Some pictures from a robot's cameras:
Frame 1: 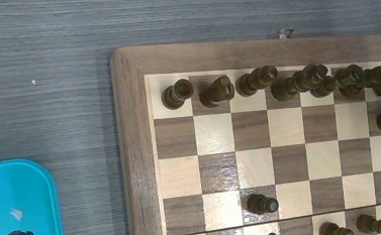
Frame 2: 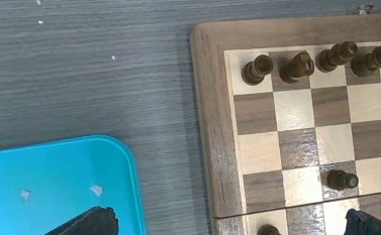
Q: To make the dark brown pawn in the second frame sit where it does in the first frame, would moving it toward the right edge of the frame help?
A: No.
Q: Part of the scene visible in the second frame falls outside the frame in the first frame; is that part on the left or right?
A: Left.
